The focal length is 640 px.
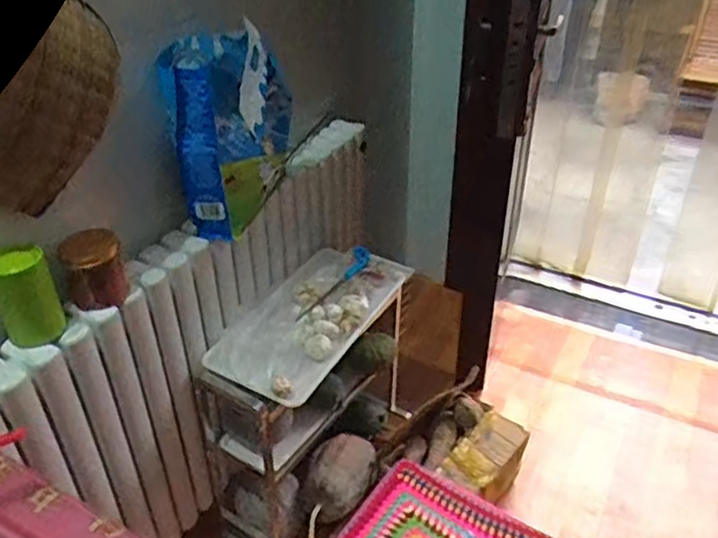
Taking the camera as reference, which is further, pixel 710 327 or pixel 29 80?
pixel 710 327

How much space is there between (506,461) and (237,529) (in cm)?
67.3

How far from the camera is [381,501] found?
1176mm

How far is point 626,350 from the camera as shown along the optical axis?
83.42 inches

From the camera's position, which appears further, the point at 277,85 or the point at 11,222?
the point at 277,85

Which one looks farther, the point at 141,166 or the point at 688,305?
the point at 688,305

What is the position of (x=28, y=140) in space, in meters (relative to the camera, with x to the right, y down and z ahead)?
(-0.466, -0.181, 0.905)

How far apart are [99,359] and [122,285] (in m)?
0.13

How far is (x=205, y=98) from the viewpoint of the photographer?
1.15m

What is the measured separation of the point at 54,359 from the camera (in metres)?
0.98

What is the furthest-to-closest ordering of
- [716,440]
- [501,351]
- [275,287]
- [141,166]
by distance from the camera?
[501,351] → [716,440] → [275,287] → [141,166]

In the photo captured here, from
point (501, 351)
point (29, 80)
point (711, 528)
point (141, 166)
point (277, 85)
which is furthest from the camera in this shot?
point (501, 351)

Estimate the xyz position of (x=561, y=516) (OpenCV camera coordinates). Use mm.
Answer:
(518, 636, 1650)

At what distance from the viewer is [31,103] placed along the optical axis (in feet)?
2.89

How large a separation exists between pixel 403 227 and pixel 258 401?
158.1 cm

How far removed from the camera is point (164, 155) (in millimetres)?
1145

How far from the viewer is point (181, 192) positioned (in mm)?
1184

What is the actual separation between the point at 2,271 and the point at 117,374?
280 mm

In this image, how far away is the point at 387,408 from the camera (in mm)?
1749

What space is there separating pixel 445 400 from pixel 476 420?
0.10 metres

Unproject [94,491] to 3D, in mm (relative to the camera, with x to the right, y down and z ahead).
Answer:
(-461, 389, 1116)

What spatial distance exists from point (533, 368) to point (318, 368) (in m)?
1.03

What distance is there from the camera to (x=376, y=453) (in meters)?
1.63
